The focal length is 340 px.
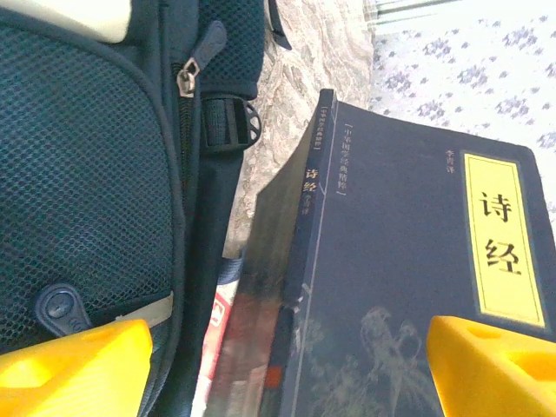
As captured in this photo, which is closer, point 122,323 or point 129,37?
point 122,323

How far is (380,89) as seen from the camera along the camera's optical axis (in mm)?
663

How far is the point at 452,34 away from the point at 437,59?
0.159 ft

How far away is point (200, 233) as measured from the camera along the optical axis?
0.182 metres

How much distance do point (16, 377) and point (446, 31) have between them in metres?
0.741

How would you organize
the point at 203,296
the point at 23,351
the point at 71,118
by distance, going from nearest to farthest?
1. the point at 23,351
2. the point at 71,118
3. the point at 203,296

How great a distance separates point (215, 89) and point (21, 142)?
0.103 m

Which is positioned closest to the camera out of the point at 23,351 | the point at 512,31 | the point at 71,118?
the point at 23,351

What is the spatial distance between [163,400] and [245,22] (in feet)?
0.660

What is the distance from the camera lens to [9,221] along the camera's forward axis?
105 millimetres

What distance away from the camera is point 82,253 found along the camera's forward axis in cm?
12.5

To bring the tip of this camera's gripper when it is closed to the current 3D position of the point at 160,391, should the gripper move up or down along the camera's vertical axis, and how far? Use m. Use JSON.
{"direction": "down", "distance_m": 0.052}

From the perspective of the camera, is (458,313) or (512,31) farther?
(512,31)

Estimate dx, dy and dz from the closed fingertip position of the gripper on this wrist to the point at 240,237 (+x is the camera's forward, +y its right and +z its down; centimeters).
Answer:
(22.2, -4.0, -0.9)

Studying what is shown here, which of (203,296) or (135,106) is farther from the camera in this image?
(203,296)

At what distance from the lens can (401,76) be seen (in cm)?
64.6

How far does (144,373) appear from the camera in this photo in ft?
0.297

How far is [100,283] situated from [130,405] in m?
0.061

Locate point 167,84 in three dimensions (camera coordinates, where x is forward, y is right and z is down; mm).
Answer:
(157, -53, -58)

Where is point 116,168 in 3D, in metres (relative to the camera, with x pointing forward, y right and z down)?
(0.132, -0.064, -0.016)

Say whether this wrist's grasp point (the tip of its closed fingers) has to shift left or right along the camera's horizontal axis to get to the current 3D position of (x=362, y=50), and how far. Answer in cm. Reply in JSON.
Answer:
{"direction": "right", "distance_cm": 13.0}

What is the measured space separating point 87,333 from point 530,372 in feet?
0.326

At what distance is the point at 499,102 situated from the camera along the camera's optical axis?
0.570 meters

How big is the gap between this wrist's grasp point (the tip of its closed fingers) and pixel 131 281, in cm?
7.8

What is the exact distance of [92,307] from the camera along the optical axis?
0.128 metres

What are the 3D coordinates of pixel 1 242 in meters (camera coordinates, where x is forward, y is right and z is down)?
(0.104, -0.086, 0.010)

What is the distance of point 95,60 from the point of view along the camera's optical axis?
0.120 meters
